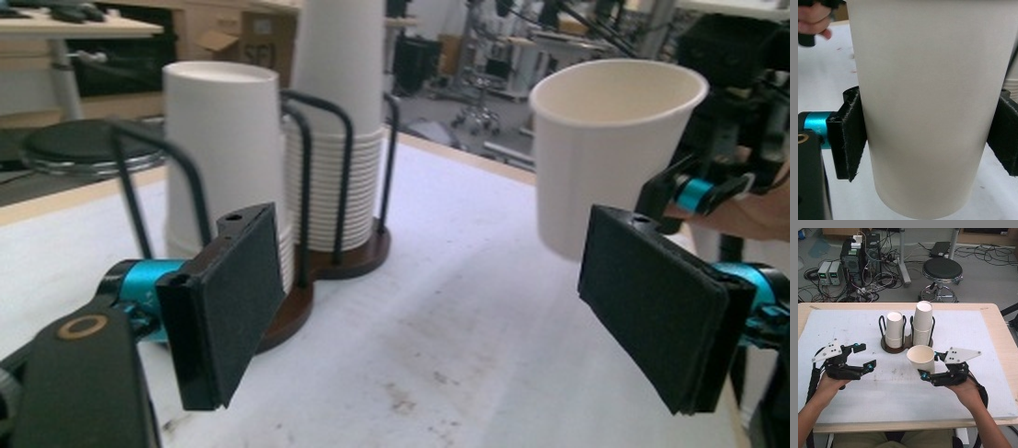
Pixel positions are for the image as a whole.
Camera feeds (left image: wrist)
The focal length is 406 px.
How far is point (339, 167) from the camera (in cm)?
28.5
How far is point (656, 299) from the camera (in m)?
0.077
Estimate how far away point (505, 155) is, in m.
2.785
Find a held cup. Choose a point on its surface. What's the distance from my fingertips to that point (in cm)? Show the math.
Where the fingertips would meet: at (429, 250), depth ~ 11.4 cm
Held cup: at (611, 148), depth ~ 18.1 cm
Ahead = object depth - fingertip depth = 18.1 - 11.4 = 6.7 cm
Right of the fingertips ~ 8.8 cm
Down from the fingertips ~ -4.1 cm
Straight-line distance = sqrt(ahead**2 + right**2 + down**2) = sqrt(6.7**2 + 8.8**2 + (-4.1)**2) = 11.8 cm
